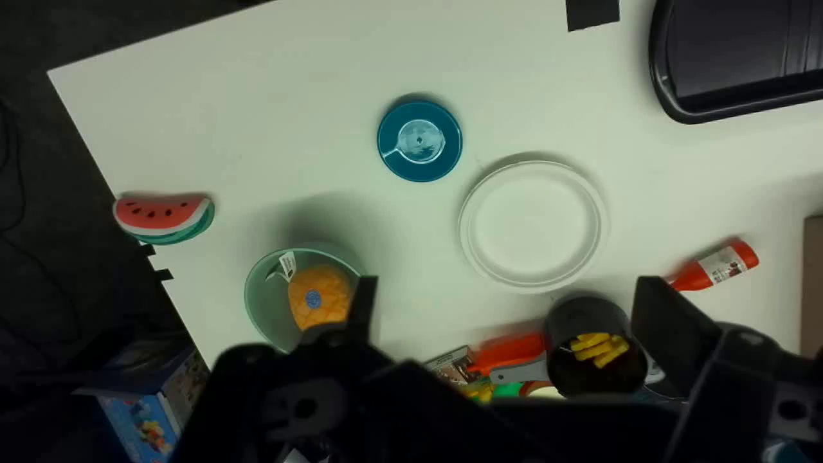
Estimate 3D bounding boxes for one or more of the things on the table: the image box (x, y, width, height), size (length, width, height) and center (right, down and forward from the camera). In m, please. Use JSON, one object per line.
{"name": "watermelon slice toy", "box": [113, 195, 102, 50], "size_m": [0.132, 0.049, 0.051], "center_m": [-0.317, -0.018, 0.614]}

